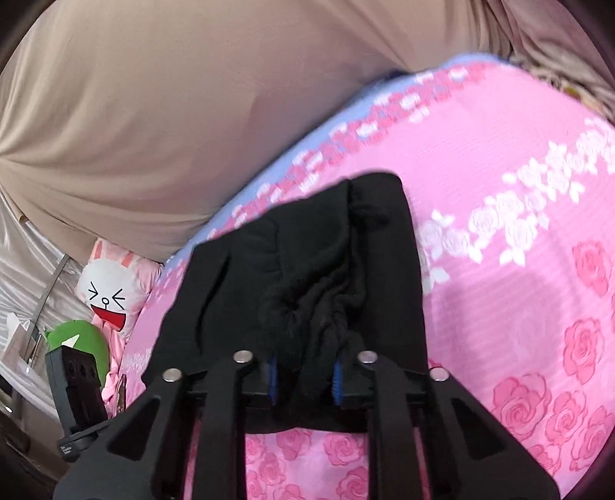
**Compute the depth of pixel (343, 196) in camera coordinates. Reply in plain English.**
The camera is separated from pixel (343, 196) by 185 mm.

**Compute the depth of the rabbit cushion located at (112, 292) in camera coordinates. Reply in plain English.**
The camera is separated from the rabbit cushion located at (112, 292) by 675 mm.

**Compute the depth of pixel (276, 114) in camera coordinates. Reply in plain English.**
The camera is separated from pixel (276, 114) by 398 mm.

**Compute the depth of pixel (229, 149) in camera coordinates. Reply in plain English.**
The camera is separated from pixel (229, 149) by 436 mm.

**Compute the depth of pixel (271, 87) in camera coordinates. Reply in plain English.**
The camera is separated from pixel (271, 87) by 343 mm.

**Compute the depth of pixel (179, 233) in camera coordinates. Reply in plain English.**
The camera is separated from pixel (179, 233) by 672 mm.

